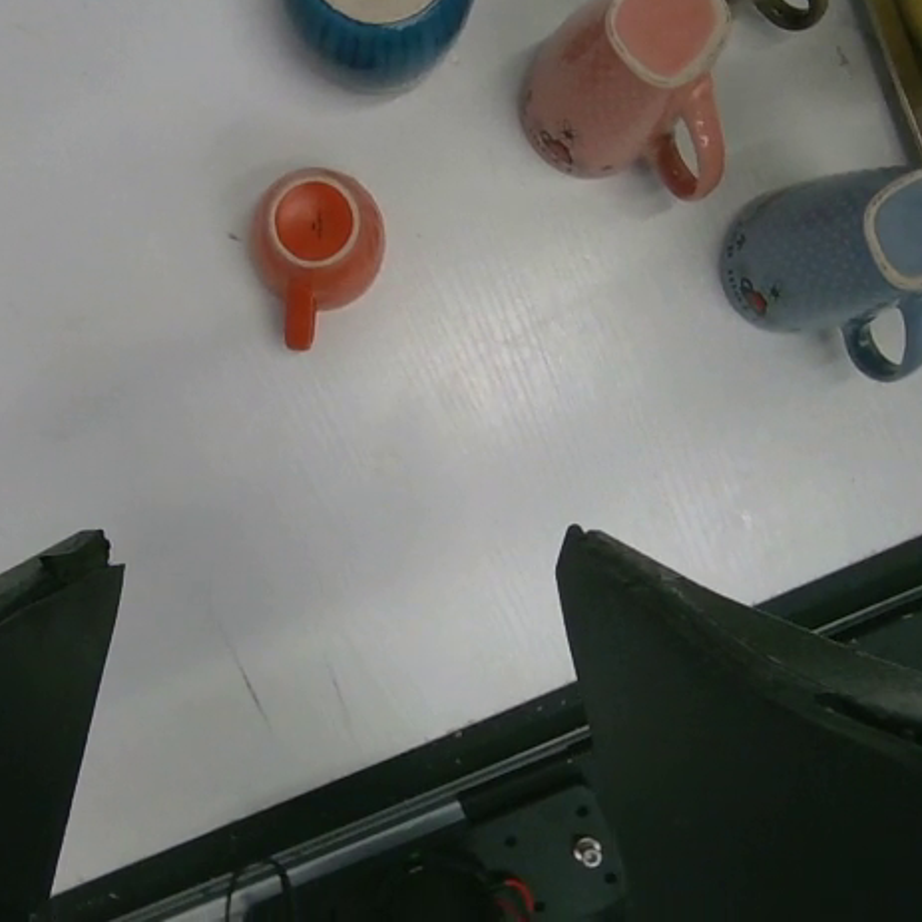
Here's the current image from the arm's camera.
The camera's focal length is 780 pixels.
What's the actual width across the orange mug near (317,239)?
1. 5.7 cm
2. 3.2 cm
1. 5.7 cm
What's the depth to the blue mug near (379,24)?
1. 67.6 cm
2. 324.6 cm
3. 148.2 cm
4. 30.9 cm
4. 30.9 cm
Estimate the real-world distance between the blue mug near (379,24) and the orange mug near (317,239).
1. 8.7 cm
2. 14.9 cm
3. 25.6 cm
4. 43.9 cm
1. 8.7 cm
In this picture, how far from the camera is the orange mug near (317,239)?
1. 32.5 cm
2. 64.4 cm
1. 32.5 cm
